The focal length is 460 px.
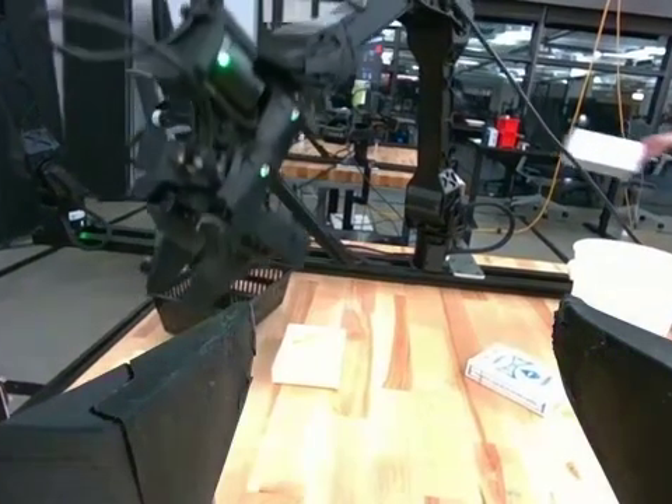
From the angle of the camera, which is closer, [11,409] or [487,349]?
[11,409]

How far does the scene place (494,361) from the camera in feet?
1.590

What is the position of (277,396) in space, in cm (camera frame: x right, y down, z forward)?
(-5.4, 13.7, 43.7)

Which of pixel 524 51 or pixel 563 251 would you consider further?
pixel 524 51

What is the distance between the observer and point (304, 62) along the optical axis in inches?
15.10

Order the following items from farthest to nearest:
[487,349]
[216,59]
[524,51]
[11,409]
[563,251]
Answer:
1. [524,51]
2. [563,251]
3. [487,349]
4. [11,409]
5. [216,59]

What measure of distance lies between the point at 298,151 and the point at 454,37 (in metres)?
1.414

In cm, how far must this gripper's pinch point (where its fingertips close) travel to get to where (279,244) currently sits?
26.0

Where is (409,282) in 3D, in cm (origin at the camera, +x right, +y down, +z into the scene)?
(11.7, 4.7, 71.4)

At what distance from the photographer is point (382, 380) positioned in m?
0.471

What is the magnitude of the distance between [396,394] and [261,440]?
0.464 feet

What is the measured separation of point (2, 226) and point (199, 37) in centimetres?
336.7

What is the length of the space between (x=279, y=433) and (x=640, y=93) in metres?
4.888

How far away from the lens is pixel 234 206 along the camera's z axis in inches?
14.09

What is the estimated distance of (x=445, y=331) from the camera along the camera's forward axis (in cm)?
58.1

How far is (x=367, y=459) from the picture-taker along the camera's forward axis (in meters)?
0.368

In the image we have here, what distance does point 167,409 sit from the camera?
70mm

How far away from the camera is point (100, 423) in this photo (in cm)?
5.9

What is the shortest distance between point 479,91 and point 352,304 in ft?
12.776

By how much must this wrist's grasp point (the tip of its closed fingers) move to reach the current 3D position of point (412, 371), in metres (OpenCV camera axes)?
(0.065, 0.112, 0.382)

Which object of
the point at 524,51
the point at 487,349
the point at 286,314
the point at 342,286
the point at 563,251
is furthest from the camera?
the point at 524,51

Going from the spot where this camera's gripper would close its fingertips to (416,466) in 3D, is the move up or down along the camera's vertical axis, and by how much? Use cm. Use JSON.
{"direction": "down", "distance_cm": 15.6}

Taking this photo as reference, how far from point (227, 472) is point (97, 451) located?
33.0cm

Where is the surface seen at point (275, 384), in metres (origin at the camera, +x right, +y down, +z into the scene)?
(-0.059, 0.131, 0.456)

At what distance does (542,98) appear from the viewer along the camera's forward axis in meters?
4.028

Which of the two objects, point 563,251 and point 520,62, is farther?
point 520,62

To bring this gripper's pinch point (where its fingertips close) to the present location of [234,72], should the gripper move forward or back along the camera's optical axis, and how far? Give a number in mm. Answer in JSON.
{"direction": "forward", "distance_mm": 242}
